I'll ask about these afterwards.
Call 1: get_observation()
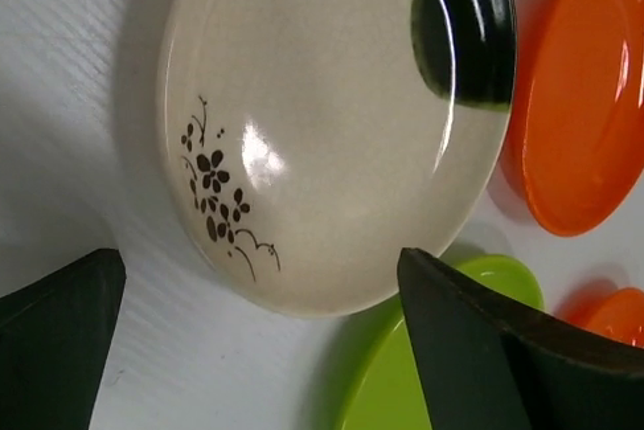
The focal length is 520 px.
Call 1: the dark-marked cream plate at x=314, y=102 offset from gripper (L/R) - 1.8 cm to the right.
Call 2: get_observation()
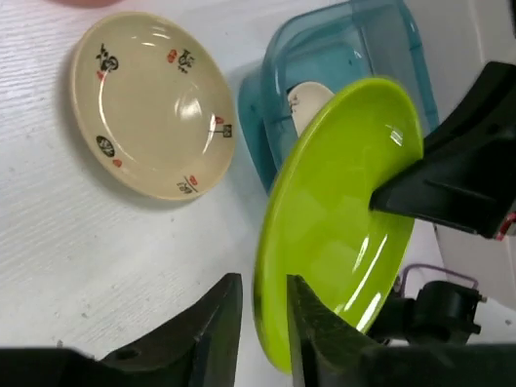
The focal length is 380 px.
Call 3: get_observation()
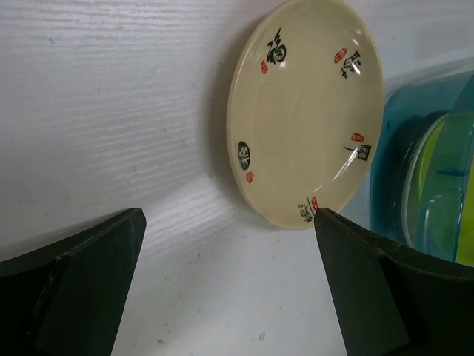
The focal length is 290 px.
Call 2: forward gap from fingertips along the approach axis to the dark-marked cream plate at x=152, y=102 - 21.1 cm.
